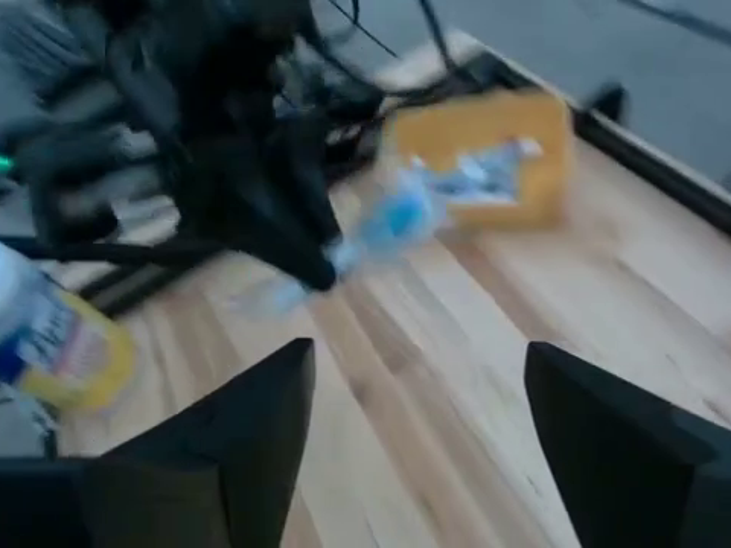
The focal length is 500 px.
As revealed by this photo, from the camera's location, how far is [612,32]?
6.995 ft

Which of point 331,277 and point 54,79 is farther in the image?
point 54,79

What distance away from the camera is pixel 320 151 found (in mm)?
254

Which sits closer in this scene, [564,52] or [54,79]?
[54,79]

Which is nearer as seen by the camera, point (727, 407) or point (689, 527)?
point (689, 527)

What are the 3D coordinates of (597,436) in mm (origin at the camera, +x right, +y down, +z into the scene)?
(36, 25, 76)

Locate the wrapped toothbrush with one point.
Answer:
(393,224)

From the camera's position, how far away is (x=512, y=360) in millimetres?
478

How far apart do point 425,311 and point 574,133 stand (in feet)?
1.019

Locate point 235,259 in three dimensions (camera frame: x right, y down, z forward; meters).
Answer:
(-0.175, -0.019, 0.666)

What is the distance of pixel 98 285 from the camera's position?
0.684 m

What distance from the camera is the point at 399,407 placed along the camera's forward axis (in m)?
0.482

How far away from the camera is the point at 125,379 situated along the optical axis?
576 millimetres

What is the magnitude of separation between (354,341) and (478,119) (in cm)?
31.4

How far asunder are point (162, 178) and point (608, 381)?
0.210 m

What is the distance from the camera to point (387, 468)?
0.452 meters

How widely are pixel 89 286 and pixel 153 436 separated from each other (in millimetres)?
716

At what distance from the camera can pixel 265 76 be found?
0.773ft
